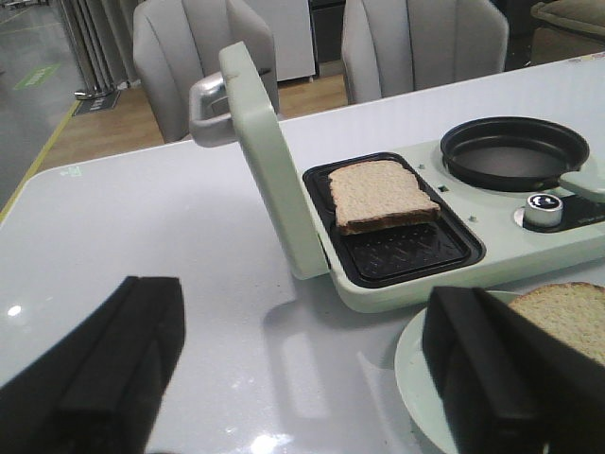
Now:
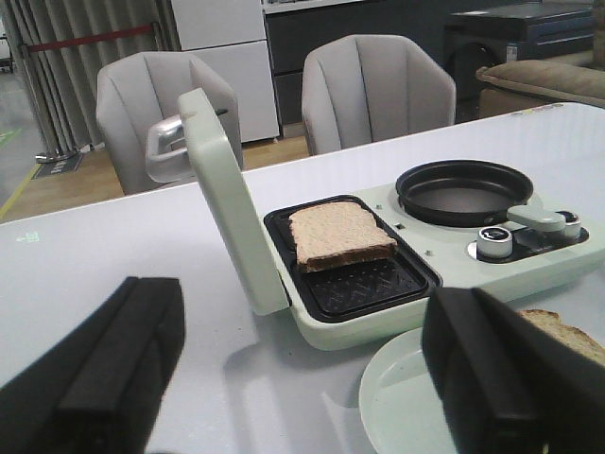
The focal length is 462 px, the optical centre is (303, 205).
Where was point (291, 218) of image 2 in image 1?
[331, 176]
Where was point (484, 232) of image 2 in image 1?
[533, 199]
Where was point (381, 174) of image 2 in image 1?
[424, 128]
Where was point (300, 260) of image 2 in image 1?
[339, 222]
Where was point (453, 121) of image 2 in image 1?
[503, 67]
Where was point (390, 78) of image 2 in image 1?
[438, 18]
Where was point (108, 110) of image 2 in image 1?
[145, 50]
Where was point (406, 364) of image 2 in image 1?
hidden
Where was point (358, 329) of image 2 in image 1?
[397, 295]
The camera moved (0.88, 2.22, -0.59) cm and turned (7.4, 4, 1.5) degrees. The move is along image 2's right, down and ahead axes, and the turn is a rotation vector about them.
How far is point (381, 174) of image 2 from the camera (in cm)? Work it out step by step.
In image 1: (424, 128)
Lens distortion: small
Corrected for the turn = (424, 128) rotated by (-7.4, -4, -1.5) degrees = (387, 186)
Parallax in y = 186 - 174 = 12 px
Pixels from centre = 186 - 205 = -19 px
Depth = (focal length × move down - pixels from centre × move ahead) / parallax = (462 × 2.22 - (-19) × (-0.59)) / 12 = (1025.64 - 11.21) / 12 = 1014.43 / 12 = 84.5 cm
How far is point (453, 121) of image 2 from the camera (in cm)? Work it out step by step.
In image 1: (503, 67)
Lens distortion: small
Corrected for the turn = (503, 67) rotated by (-7.4, -4, -1.5) degrees = (458, 128)
Parallax in y = 128 - 121 = 7 px, too small to triangulate
Estimated depth ≈ 140.9 cm
